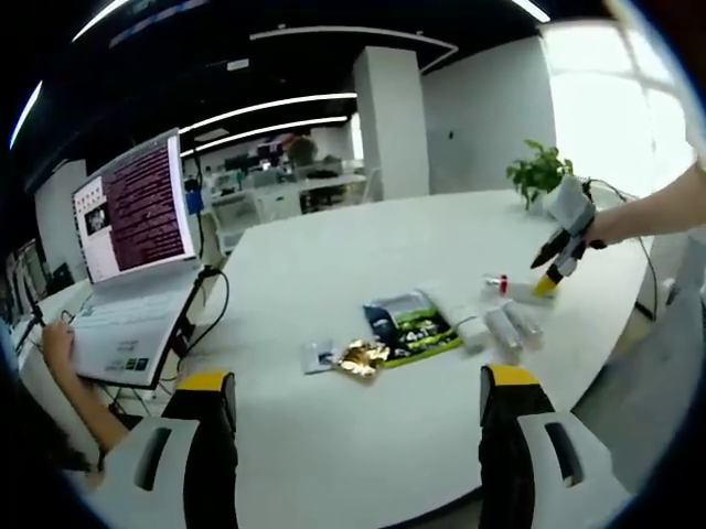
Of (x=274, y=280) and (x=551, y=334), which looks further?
(x=274, y=280)

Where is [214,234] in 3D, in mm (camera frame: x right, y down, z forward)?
(-1484, -296, 2090)

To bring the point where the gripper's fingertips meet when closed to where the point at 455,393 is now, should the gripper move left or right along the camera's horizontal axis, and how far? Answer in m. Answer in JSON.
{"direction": "right", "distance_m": 0.123}

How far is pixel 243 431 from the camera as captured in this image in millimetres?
206

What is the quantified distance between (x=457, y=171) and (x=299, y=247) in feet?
10.768

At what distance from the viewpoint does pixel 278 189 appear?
2576 mm

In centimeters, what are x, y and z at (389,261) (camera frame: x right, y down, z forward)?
(8.0, -0.2, 57.9)

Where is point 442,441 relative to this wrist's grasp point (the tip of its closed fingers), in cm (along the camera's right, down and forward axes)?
(9.4, 14.1, 5.9)

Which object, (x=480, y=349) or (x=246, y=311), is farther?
(x=246, y=311)

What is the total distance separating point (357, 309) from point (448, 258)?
0.285m

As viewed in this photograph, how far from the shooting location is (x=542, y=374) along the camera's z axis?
0.219 metres

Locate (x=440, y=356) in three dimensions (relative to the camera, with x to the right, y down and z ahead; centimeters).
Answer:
(11.8, 13.3, 29.8)

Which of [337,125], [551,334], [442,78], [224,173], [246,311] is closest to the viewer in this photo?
[551,334]

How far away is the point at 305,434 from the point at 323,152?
613.1 centimetres

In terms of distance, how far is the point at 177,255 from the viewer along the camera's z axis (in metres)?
0.317

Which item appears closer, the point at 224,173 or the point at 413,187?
the point at 413,187

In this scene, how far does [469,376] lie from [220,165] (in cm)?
635.0

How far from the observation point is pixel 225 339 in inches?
14.41

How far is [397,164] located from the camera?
2840mm

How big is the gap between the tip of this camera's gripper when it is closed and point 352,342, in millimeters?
231

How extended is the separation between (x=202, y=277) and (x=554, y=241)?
618 mm

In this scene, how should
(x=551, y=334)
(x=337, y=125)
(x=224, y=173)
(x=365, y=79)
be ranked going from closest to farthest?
(x=551, y=334), (x=365, y=79), (x=224, y=173), (x=337, y=125)

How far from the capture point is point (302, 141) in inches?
153.77

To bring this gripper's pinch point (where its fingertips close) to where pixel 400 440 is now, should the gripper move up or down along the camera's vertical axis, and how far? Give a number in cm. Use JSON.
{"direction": "down", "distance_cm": 14.1}

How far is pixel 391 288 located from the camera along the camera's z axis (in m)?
0.475

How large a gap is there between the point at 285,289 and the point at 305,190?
1.976 meters

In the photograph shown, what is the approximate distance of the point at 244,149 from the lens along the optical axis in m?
4.870
